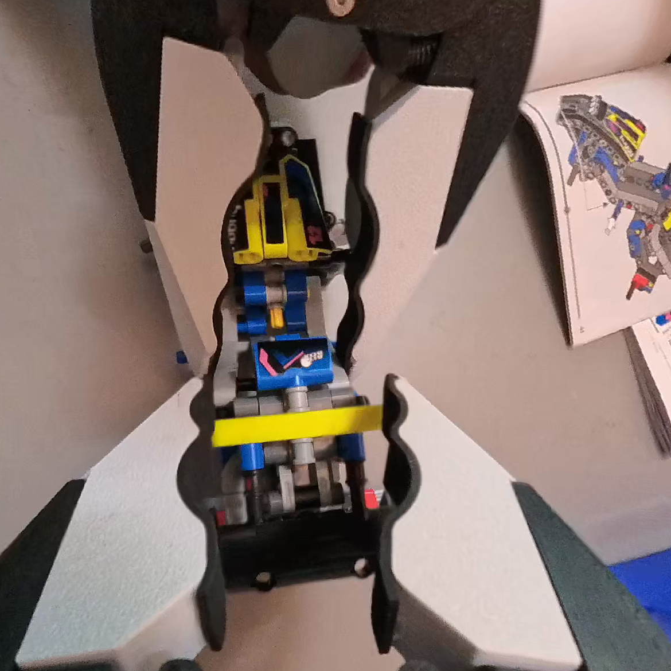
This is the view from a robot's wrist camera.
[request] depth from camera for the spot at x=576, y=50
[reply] 26.4 cm.
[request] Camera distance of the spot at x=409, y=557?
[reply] 7.1 cm.
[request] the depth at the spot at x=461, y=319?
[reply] 24.1 cm.
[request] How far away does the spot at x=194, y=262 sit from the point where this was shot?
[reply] 13.7 cm.
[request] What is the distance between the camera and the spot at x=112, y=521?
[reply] 7.3 cm.
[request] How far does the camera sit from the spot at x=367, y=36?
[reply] 12.6 cm.
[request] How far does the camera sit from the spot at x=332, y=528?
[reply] 13.7 cm.
